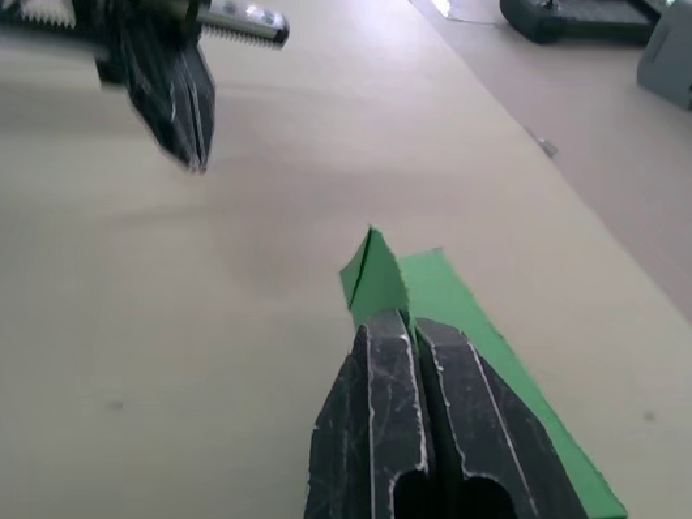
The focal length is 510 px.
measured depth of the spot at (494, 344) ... 13.4 cm
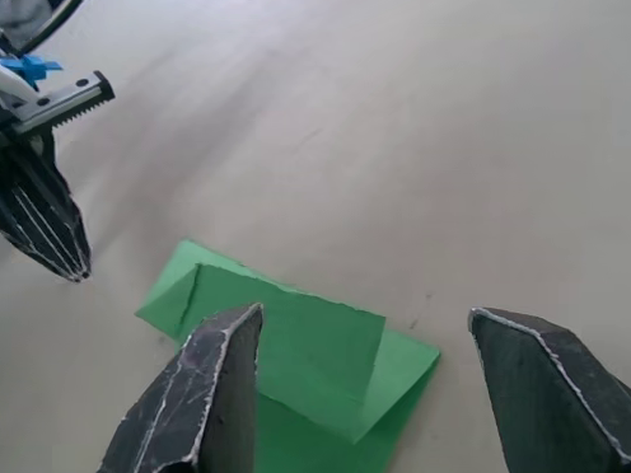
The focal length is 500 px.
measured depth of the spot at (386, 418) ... 14.0 cm
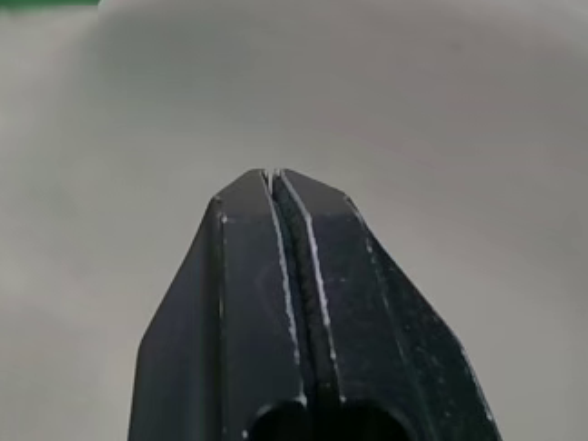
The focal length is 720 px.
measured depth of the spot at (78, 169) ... 19.0 cm
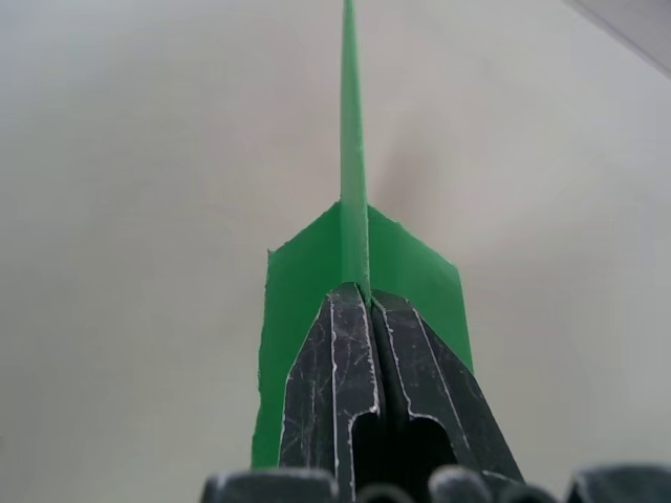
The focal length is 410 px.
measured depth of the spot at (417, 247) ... 15.9 cm
